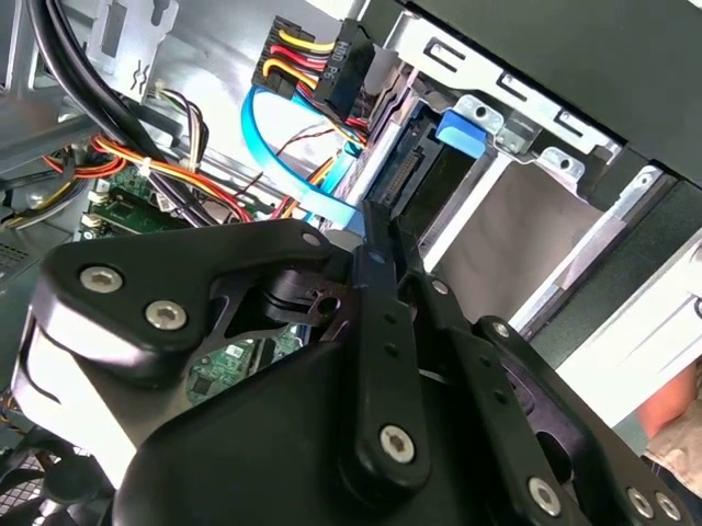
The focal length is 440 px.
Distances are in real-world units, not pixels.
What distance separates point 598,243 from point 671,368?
1.105 feet

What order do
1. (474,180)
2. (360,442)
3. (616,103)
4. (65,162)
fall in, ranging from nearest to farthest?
1. (360,442)
2. (616,103)
3. (474,180)
4. (65,162)

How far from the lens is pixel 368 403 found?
0.069 meters

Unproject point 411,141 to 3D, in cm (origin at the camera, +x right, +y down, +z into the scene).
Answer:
(2.2, -4.3, 15.7)

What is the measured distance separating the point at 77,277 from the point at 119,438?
2.7 cm

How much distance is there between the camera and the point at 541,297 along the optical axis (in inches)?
6.59

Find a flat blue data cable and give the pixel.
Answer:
(287, 174)

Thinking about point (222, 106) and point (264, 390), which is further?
point (222, 106)

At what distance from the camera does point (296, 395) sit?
7.4 cm

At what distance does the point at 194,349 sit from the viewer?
0.233 feet

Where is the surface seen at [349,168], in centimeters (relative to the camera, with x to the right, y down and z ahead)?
(0.0, -4.9, 23.0)

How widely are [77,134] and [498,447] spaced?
27.8 cm

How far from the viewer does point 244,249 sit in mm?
97

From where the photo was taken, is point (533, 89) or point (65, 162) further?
point (65, 162)

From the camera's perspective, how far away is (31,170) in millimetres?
293

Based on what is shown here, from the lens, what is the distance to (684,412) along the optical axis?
1.755 ft

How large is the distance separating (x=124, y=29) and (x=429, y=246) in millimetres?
195

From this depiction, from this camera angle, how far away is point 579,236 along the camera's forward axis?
6.27 inches
